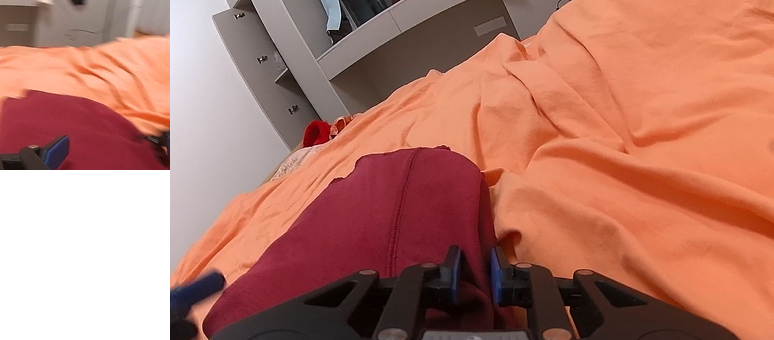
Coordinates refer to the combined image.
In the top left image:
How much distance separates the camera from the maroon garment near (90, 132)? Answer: Around 25.0 cm.
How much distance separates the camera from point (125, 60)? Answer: Around 58.6 cm.
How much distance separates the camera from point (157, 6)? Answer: Around 128.9 cm.
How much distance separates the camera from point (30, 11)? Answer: Around 208.1 cm.
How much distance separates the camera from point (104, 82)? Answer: Around 47.7 cm.
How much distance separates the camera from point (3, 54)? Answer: Around 102.4 cm.
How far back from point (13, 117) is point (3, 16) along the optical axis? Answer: Approximately 171.1 cm.
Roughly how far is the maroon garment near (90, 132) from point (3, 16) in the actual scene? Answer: Around 213.6 cm, point to point.
